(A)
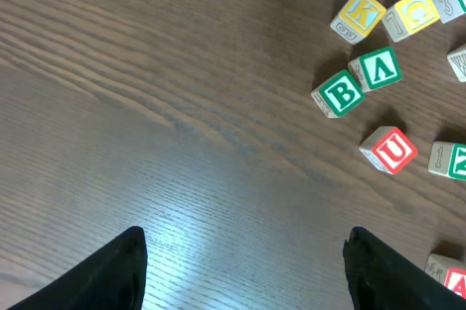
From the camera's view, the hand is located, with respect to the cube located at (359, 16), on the left.
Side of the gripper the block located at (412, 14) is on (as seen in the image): right
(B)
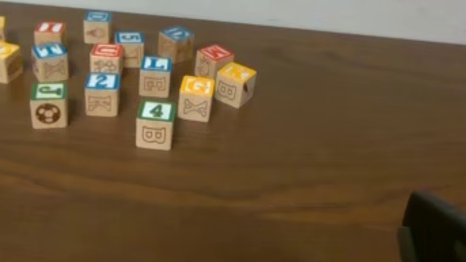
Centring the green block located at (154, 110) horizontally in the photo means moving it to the right.
